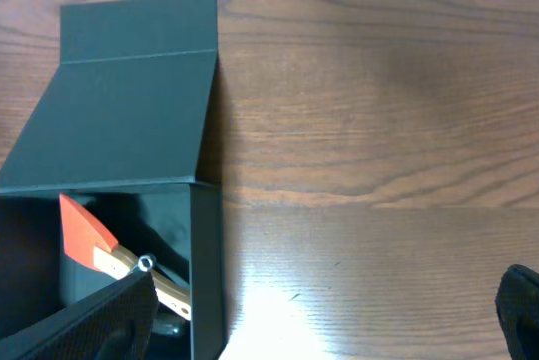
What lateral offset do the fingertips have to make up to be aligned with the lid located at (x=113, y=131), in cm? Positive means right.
-20.2
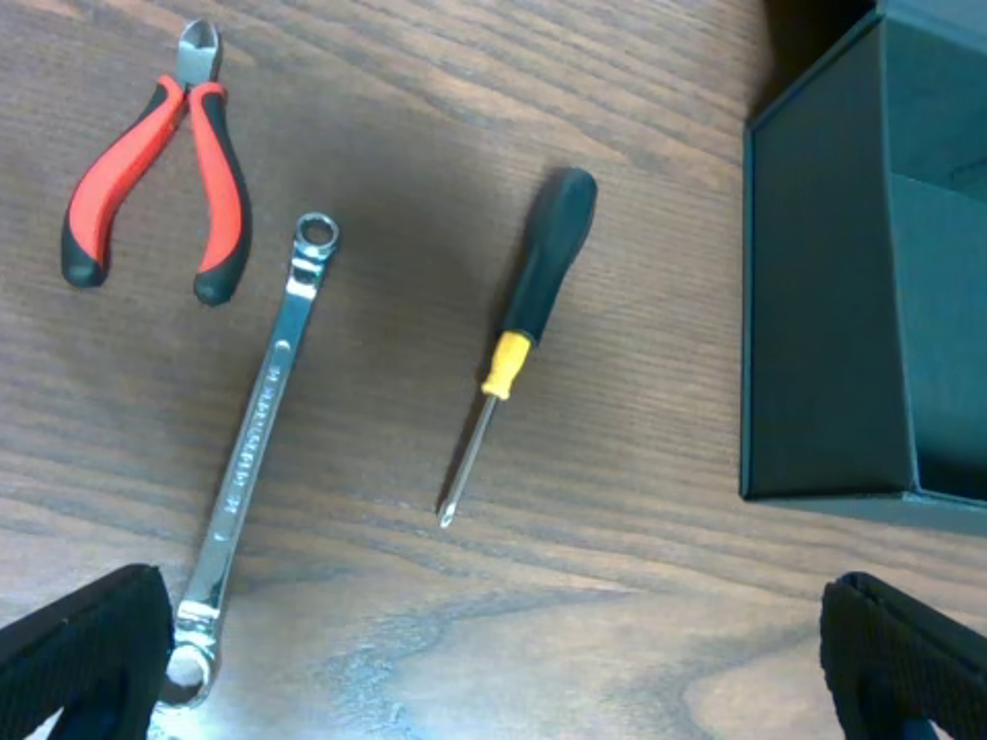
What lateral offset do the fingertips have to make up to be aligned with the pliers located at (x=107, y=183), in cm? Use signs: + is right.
-13.0
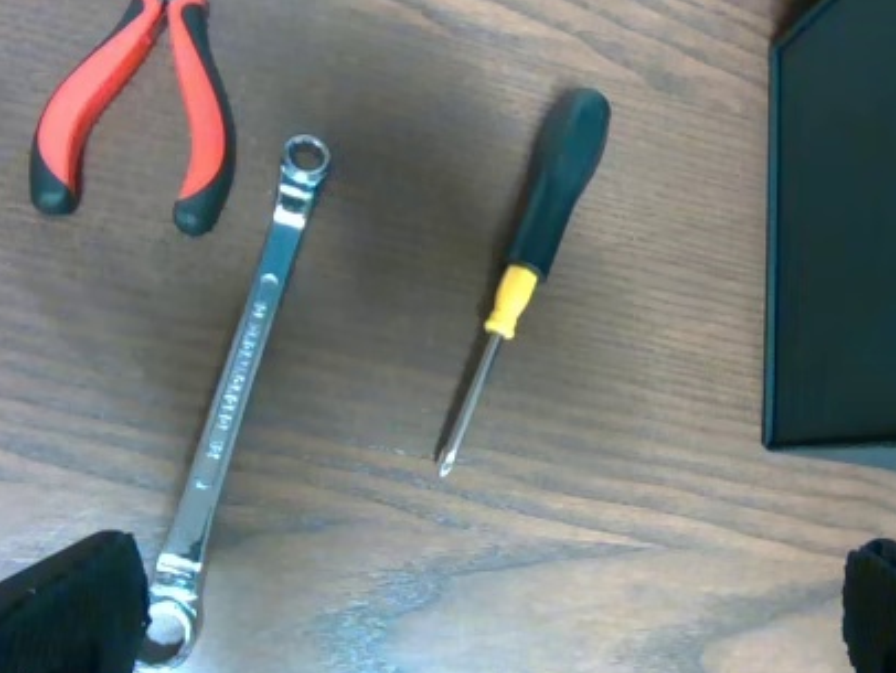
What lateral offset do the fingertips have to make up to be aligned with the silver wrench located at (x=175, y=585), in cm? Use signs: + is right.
-9.1
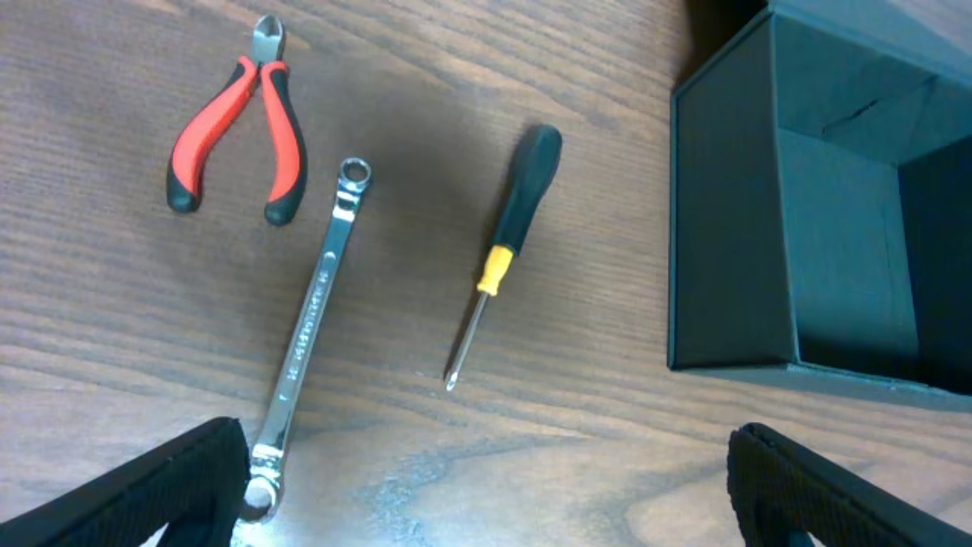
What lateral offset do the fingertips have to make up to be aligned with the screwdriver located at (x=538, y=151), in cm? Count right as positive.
2.6
